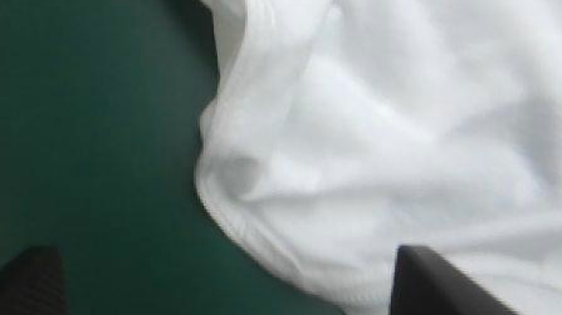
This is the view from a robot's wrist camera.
Q1. how much sideways and how much vertical for the gripper to target the white T-shirt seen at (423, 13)
Report lengths in cm.
A1. Right 7.3 cm; up 2.9 cm.

Q2. fingertips to the white T-shirt, forward component along the tool axis only, in cm?
A2. 13.0 cm.

